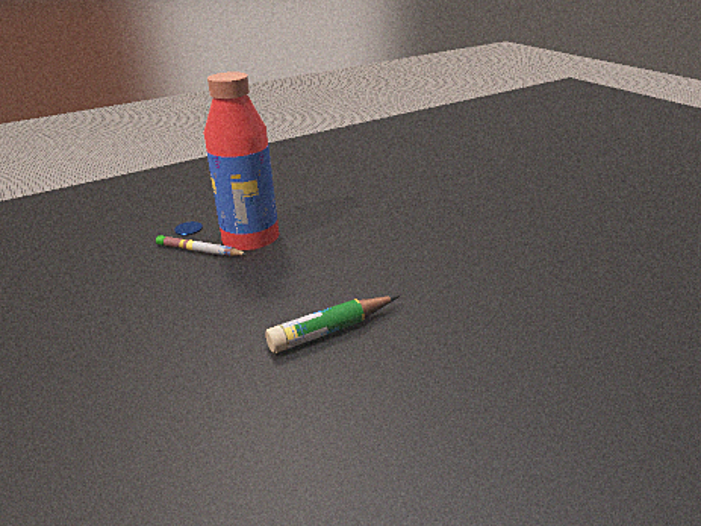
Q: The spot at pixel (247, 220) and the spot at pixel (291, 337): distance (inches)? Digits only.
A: 5.7
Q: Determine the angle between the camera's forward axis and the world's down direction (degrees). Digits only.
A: 60
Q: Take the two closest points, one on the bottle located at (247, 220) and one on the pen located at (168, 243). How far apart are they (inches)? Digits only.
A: 0.3
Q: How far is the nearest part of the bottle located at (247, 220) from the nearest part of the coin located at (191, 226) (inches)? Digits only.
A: 1.0
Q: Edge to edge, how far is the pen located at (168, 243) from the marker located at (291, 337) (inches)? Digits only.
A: 4.5
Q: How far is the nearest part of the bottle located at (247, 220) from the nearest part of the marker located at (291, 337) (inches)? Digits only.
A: 5.0
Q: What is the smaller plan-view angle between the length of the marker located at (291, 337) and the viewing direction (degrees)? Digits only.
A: 64
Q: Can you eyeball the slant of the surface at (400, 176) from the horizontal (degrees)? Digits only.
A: 0
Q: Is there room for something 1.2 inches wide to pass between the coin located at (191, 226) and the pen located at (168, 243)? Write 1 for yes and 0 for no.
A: 0
